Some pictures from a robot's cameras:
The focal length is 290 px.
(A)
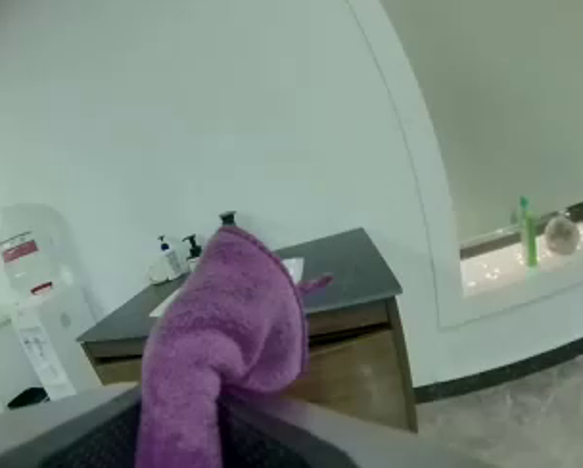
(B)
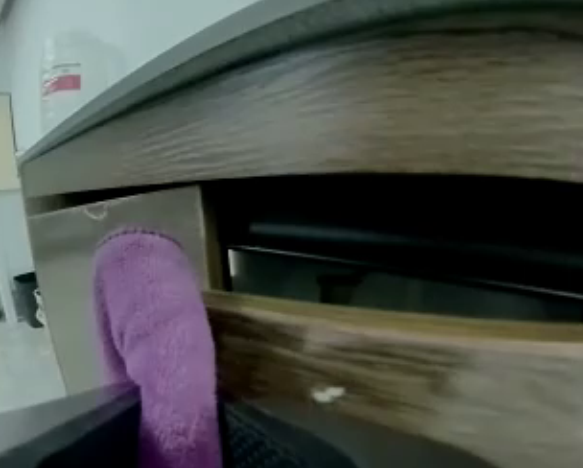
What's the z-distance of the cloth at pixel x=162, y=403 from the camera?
about 7.7 cm

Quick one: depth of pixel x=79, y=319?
about 26.9 cm

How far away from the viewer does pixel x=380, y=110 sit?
about 10.4 cm

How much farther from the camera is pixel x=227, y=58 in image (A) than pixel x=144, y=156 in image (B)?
74.3 cm

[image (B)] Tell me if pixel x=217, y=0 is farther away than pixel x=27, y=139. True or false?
false

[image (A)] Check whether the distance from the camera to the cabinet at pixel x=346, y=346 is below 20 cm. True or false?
false

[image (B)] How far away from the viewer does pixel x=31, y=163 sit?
about 28.0 cm

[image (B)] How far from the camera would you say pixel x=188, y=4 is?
about 68.6 cm

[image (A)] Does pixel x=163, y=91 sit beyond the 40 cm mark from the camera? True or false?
true

